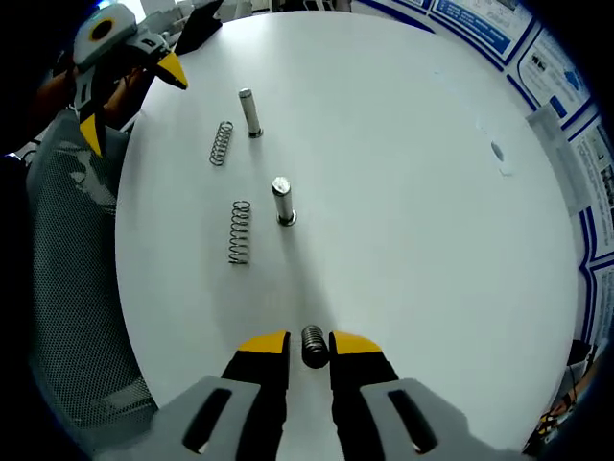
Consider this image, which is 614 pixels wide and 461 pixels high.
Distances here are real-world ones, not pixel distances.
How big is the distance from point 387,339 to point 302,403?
9.5cm

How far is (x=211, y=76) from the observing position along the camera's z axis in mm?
219

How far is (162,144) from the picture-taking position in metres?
0.185

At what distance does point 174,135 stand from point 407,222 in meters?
0.288

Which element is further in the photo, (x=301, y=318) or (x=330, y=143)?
(x=330, y=143)

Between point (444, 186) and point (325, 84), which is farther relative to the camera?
point (325, 84)

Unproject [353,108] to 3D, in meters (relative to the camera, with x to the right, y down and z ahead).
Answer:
(0.052, -0.158, 0.207)

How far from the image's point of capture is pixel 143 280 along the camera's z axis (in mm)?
150

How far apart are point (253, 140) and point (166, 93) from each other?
0.240 m

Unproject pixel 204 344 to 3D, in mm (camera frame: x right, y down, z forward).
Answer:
(-93, 93, 142)

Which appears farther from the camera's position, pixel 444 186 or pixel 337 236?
pixel 444 186

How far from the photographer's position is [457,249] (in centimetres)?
17.4

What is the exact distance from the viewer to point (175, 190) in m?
0.172

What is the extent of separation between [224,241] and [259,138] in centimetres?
11.1

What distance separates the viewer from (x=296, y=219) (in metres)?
0.171

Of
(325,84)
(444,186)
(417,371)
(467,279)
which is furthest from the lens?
(325,84)

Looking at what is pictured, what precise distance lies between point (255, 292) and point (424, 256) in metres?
0.155

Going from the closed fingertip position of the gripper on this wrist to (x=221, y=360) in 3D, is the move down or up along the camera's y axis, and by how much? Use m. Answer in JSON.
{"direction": "down", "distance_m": 0.045}

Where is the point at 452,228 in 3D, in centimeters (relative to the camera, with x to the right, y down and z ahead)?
(15.2, -1.1, 17.9)

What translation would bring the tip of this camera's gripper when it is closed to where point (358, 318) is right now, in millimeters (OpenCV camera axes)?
(35, 5, 30)

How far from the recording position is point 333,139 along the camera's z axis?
0.193 metres

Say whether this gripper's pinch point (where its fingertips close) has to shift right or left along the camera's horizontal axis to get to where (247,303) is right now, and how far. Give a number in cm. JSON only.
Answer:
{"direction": "left", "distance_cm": 5.6}

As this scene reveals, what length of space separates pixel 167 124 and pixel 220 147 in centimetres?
11.8

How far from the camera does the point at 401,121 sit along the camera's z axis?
208 millimetres

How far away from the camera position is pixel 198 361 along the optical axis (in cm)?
13.7

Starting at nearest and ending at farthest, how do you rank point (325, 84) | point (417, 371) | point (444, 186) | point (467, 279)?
point (417, 371) < point (467, 279) < point (444, 186) < point (325, 84)

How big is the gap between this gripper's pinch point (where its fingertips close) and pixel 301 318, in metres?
0.030
